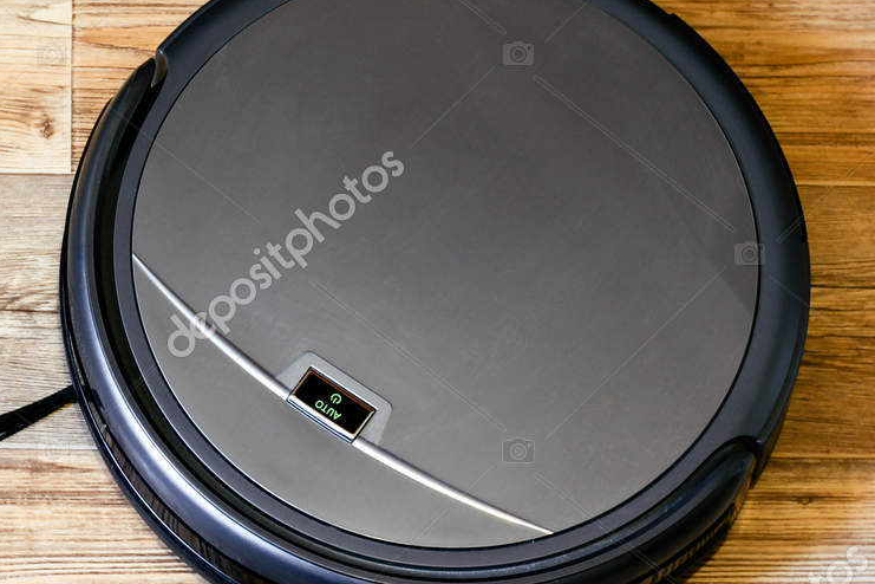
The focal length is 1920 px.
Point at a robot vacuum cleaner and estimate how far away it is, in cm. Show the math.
Pixel: (433, 297)
Edges: (86, 168), (781, 419)
Apparent size = √((781 − 86)² + (419 − 168)²) = 739 px
Actual size ≈ 31.5 cm
Distance from the camera = focal length × actual size / apparent size = 1920 × 31.5 / 739 = 81.8 cm
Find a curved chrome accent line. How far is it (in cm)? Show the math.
Pixel: (356, 445)
Edges: (134, 264), (549, 536)
Apparent size = √((549 − 134)² + (536 − 264)²) = 496 px
Actual size ≈ 21.0 cm
Distance from the camera = focal length × actual size / apparent size = 1920 × 21.0 / 496 = 81.3 cm
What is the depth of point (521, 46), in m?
0.84
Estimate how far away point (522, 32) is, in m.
0.85
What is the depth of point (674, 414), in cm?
80.7
